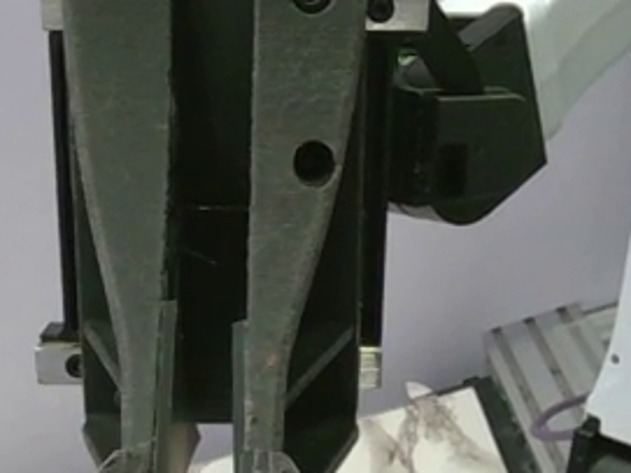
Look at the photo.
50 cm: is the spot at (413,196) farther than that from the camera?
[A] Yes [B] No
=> [B]
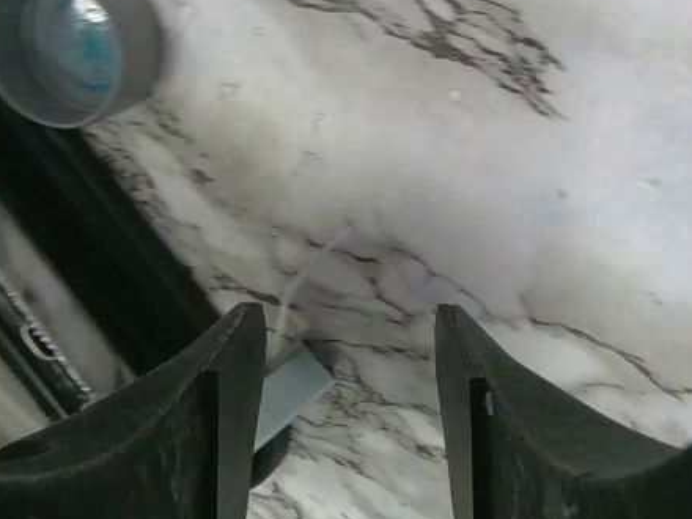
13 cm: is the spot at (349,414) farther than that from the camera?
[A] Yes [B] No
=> [A]
